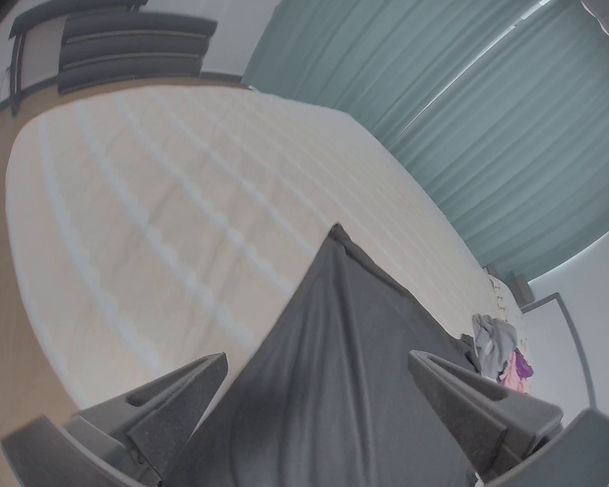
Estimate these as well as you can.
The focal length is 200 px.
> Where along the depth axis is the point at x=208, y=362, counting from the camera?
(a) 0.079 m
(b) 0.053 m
a
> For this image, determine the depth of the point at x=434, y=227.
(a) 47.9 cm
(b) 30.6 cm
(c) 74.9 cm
c
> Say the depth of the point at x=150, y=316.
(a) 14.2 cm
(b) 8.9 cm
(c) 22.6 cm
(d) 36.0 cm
a
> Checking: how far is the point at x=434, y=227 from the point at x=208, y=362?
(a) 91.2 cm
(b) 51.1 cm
a
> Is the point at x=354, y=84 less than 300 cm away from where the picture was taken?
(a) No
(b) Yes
b
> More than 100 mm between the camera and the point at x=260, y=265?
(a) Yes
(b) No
a
